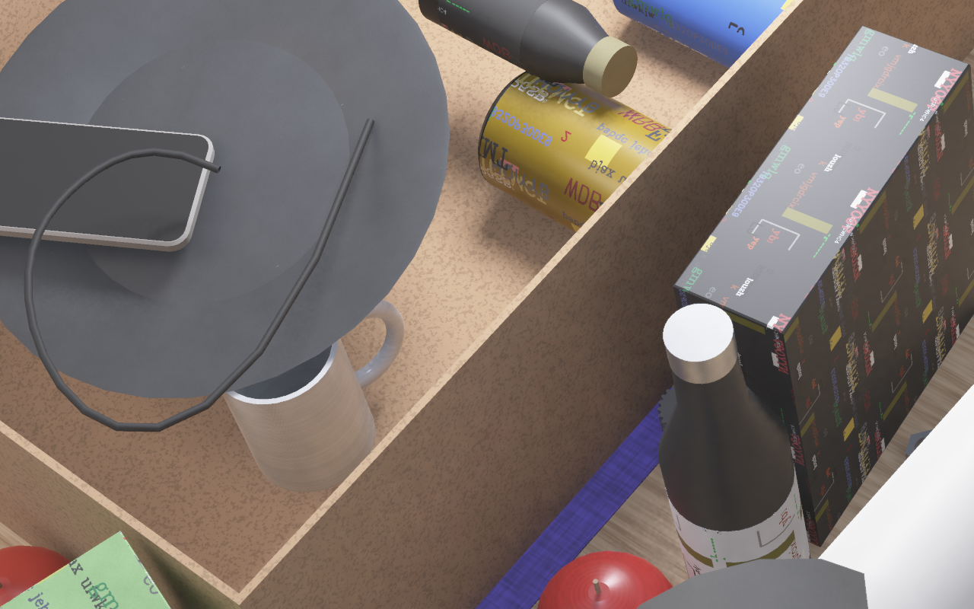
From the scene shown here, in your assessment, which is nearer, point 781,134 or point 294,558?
point 294,558

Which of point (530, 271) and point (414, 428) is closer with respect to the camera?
point (414, 428)

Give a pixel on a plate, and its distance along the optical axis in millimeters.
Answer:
(264,197), 1347 millimeters

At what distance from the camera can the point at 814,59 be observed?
4.287 feet

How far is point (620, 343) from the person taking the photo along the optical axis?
4.222 ft

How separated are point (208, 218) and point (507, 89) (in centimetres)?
18.0

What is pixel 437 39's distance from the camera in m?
1.528

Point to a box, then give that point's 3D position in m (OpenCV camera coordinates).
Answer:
(851,260), at (0.166, -0.020, 1.166)

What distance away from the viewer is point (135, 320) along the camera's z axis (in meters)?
1.331

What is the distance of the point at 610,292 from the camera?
1.255 m

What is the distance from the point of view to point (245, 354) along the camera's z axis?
1.304 metres

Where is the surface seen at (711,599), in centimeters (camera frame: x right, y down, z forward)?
(8.0, 10.4, 90.6)

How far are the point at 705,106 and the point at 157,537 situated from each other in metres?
0.336

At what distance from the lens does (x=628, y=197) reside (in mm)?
1225

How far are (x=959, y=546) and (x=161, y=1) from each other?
0.633m

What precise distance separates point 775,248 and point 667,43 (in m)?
0.358

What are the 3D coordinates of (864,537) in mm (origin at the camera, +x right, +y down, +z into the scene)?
(140, 87, 952)

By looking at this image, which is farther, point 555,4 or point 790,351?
point 555,4

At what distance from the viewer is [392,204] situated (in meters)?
1.320
